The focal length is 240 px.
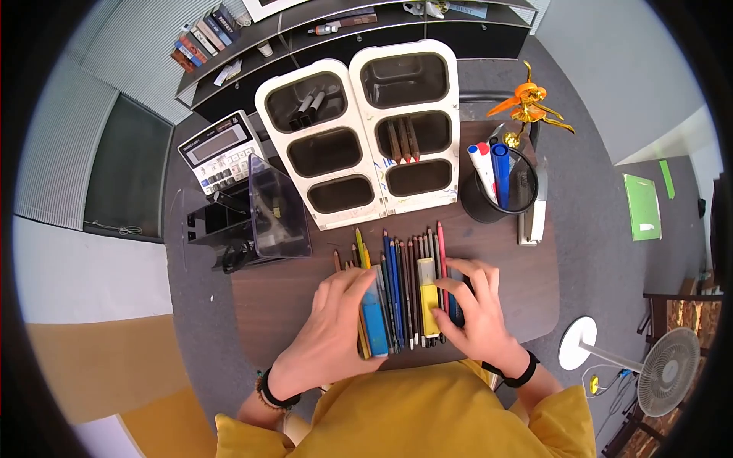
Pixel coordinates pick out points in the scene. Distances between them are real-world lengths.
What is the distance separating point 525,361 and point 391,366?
0.220 m

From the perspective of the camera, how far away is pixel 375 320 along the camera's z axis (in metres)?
0.296

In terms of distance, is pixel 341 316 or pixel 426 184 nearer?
pixel 341 316

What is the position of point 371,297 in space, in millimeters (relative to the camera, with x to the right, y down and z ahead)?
(0, 85, 299)

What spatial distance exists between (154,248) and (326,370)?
212.8cm

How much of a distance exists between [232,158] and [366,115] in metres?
0.250

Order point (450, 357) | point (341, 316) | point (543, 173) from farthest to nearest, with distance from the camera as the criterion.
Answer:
point (450, 357) > point (543, 173) > point (341, 316)

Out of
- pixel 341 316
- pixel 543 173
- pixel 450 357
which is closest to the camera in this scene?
pixel 341 316

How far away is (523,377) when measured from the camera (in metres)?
0.262

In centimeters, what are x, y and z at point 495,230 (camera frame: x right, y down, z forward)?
(19.7, -0.2, 34.1)

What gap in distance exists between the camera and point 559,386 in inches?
10.05

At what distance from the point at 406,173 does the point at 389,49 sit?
0.177 metres

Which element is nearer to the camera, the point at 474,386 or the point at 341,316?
the point at 341,316

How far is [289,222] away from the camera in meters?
0.384

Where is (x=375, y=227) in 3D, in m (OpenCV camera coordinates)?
(0.006, -0.007, 0.363)

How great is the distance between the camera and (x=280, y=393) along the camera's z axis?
0.239 metres

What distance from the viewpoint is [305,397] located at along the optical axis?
1.481 ft

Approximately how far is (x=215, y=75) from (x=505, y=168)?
160.8 centimetres

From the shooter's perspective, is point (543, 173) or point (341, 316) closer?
point (341, 316)

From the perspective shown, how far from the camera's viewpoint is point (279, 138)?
0.772 ft

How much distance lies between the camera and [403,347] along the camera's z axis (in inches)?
13.00

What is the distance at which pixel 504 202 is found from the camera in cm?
30.7

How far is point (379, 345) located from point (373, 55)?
0.340 metres
